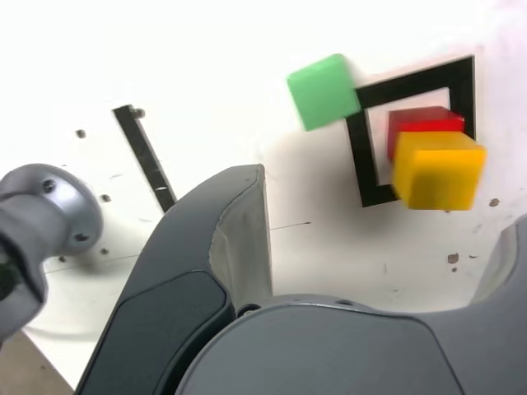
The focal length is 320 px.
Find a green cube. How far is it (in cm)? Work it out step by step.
Pixel: (323, 91)
Endpoints: (294, 104), (353, 80)
Span in pixels = sqrt((353 - 294)^2 + (104 - 80)^2) = 64 px
Physical span ≈ 4.2 cm
Distance from the camera = focal length * physical span / span in pixels = 320 * 4.2 / 64 = 21.0 cm
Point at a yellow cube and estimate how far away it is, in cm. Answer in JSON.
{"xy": [436, 169], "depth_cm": 19.4}
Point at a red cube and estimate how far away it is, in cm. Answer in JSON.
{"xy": [420, 125], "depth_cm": 21.9}
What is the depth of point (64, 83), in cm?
27.4
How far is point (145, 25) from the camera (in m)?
0.247
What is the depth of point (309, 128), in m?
0.229
